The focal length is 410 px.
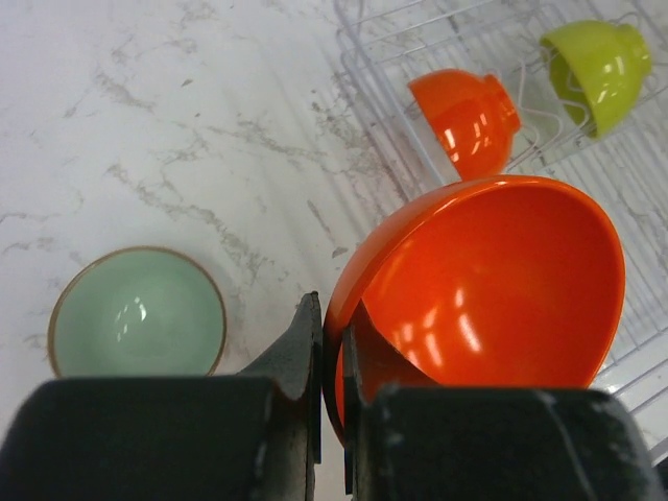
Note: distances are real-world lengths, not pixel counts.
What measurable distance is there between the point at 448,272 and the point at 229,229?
251 mm

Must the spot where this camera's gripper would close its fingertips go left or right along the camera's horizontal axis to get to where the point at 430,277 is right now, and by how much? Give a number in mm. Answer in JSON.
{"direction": "right", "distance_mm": 40}

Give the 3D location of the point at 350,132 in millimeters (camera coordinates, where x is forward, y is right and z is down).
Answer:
(414, 10, -121)

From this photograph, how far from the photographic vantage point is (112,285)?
306mm

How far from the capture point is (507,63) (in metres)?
0.461

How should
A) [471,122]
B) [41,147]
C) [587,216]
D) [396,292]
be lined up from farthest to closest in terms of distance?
[41,147]
[471,122]
[396,292]
[587,216]

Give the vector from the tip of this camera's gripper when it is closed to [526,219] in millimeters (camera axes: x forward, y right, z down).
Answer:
(1, 70, -30)

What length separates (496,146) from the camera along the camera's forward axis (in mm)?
317

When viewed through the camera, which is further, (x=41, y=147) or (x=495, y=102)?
(x=41, y=147)

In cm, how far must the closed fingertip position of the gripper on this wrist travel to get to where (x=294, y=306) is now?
22.2

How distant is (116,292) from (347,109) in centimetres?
27.5

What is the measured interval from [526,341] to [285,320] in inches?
9.04

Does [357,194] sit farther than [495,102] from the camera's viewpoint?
Yes

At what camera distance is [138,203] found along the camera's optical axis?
1.215ft

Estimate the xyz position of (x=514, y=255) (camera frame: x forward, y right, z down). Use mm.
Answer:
(165, 70, 1)

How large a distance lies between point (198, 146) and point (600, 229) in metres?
0.351

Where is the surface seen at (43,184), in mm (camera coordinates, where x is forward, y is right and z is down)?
(363, -266, -61)

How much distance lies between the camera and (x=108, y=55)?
1.316 feet

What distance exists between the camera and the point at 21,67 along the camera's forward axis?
15.24 inches

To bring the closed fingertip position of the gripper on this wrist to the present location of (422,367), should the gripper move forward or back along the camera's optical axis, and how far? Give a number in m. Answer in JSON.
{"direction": "forward", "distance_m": 0.028}

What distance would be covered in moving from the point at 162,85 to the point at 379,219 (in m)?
0.252

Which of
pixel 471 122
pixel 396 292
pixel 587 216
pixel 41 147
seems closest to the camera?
pixel 587 216

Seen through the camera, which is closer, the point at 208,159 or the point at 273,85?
the point at 208,159

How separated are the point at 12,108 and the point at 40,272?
0.533 feet

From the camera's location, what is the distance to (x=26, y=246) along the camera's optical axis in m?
0.349

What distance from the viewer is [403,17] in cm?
45.8

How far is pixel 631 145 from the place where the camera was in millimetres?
454
